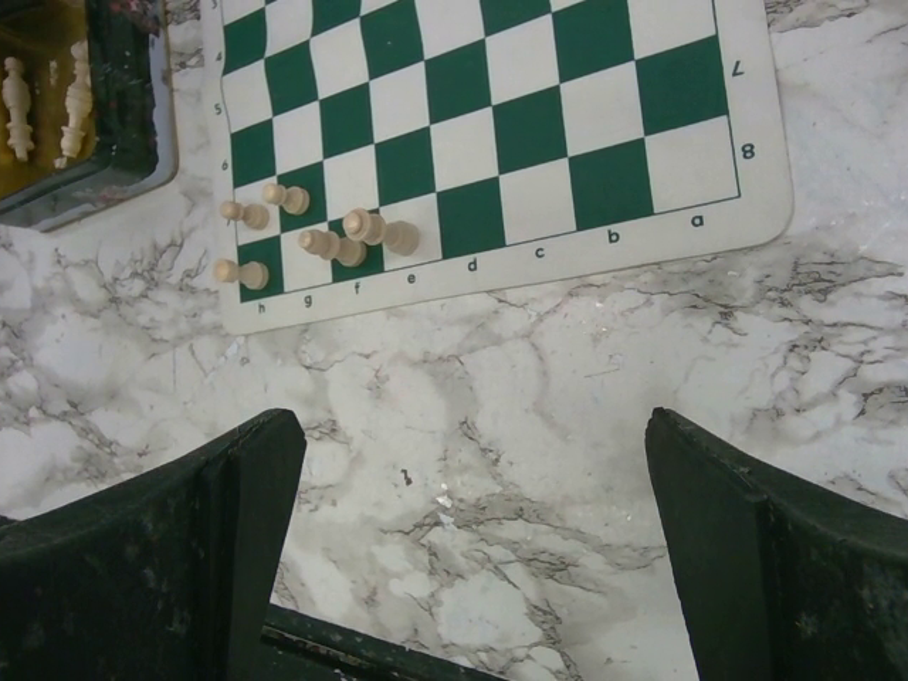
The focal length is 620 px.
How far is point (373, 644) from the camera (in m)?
0.342
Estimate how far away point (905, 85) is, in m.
0.239
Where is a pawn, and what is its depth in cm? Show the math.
Location: (231, 273)
Opposite edges: (213, 272), (268, 276)
Span in pixels = √((268 − 213)² + (276 − 272)²) = 55 px
Physical span ≈ 3.1 cm
Depth = focal length × physical span / span in pixels = 620 × 3.1 / 55 = 34.9 cm
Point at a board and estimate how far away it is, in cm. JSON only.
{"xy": [554, 128], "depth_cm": 30.1}
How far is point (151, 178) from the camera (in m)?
0.412
